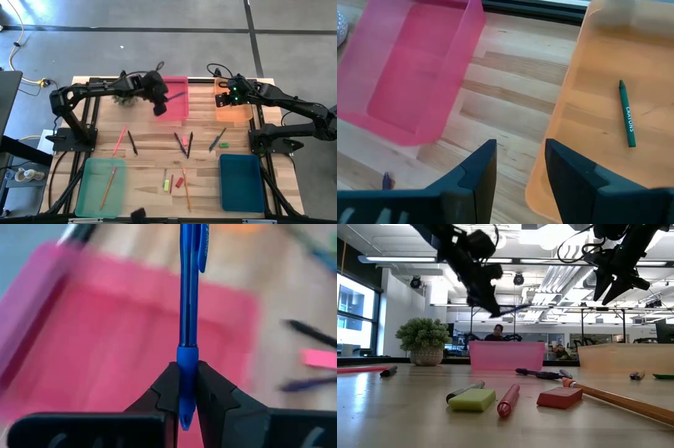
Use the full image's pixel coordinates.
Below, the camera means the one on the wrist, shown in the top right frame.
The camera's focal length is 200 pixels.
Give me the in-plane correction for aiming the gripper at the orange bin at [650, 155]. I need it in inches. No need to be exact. Right by 7 in, then down by 3 in.
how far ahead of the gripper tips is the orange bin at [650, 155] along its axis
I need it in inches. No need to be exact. 5 in.
